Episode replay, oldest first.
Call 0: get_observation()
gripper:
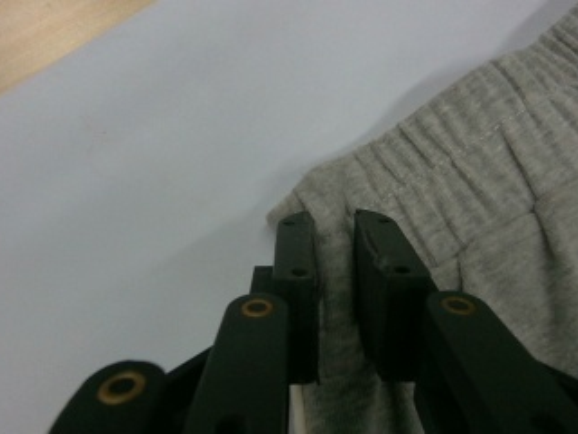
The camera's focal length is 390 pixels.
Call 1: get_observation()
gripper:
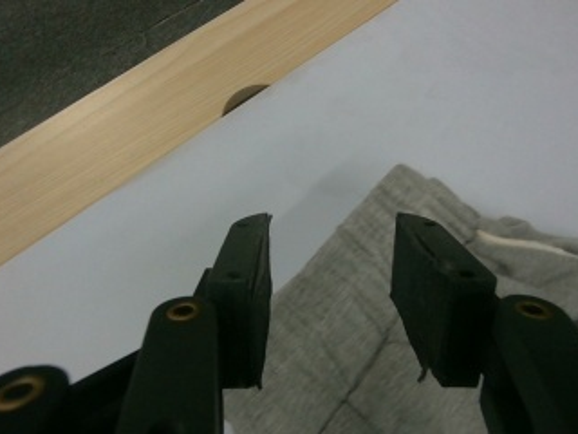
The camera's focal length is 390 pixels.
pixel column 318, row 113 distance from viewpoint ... 23.8 cm
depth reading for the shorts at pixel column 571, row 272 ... 18.6 cm
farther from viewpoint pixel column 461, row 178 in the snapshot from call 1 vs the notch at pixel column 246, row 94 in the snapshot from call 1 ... The notch at pixel column 246, row 94 in the snapshot from call 1
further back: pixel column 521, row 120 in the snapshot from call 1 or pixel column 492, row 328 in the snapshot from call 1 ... Pixel column 521, row 120 in the snapshot from call 1
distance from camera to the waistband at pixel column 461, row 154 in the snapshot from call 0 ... 10.8 cm
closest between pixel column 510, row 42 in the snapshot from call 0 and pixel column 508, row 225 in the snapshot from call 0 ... Pixel column 508, row 225 in the snapshot from call 0
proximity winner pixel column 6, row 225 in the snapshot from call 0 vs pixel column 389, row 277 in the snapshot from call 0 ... Pixel column 389, row 277 in the snapshot from call 0
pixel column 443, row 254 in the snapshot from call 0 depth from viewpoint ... 9.6 cm
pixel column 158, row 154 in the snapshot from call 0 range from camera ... 13.5 cm
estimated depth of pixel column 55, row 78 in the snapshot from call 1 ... 111.7 cm
